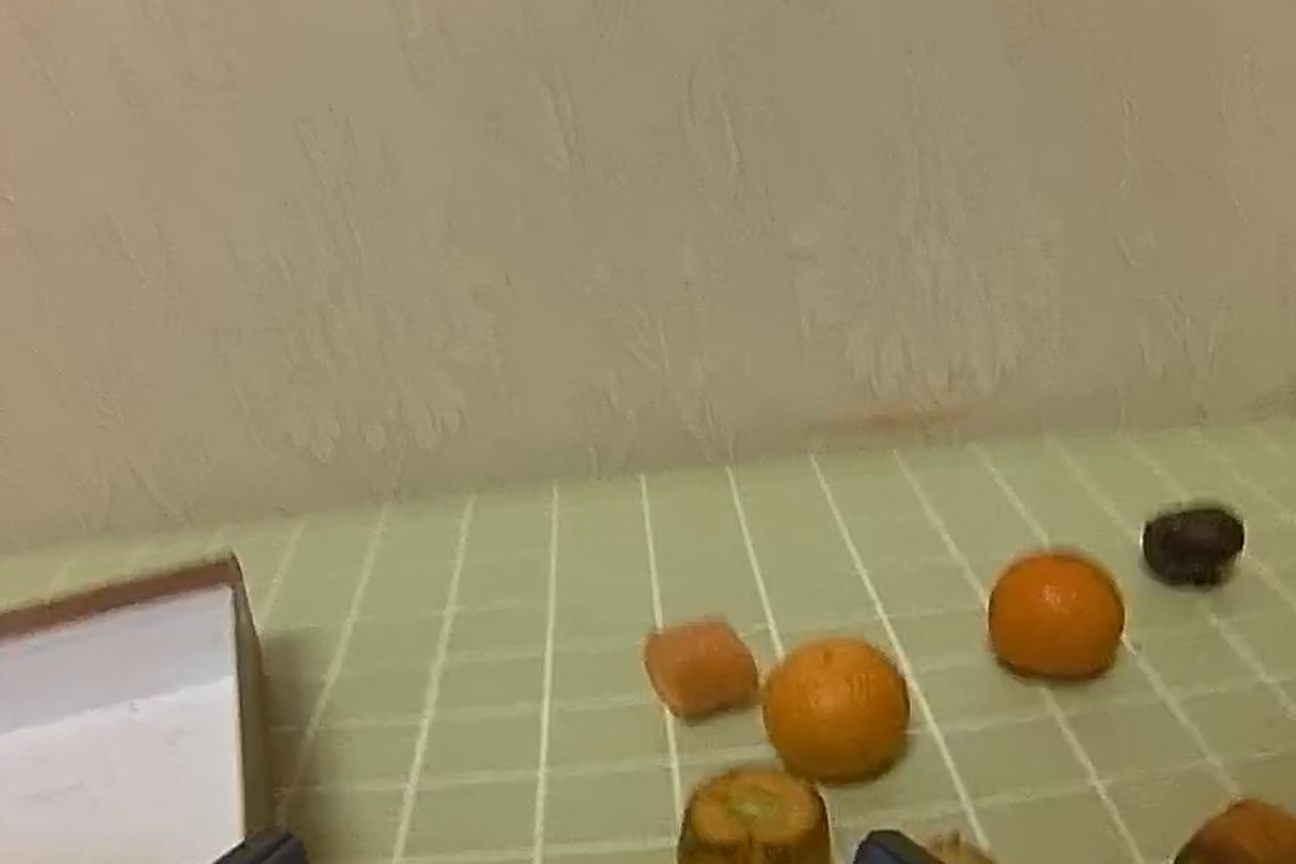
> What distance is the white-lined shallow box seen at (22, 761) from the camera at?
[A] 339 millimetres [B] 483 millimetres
[A] 339 millimetres
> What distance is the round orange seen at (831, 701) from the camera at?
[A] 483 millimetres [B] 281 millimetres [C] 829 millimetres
[B] 281 millimetres
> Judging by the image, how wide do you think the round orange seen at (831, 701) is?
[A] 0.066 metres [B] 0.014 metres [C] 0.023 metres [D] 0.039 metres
[D] 0.039 metres
